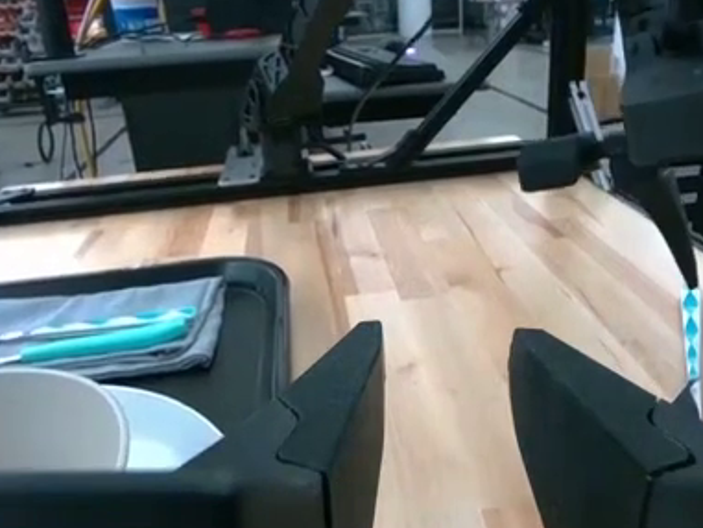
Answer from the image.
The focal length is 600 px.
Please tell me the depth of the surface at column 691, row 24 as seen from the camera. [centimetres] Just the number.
27

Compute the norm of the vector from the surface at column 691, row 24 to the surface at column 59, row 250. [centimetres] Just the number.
59

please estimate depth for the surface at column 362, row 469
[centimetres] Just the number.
8

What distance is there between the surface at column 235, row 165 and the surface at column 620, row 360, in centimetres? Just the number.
54

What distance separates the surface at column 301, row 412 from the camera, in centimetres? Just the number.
7

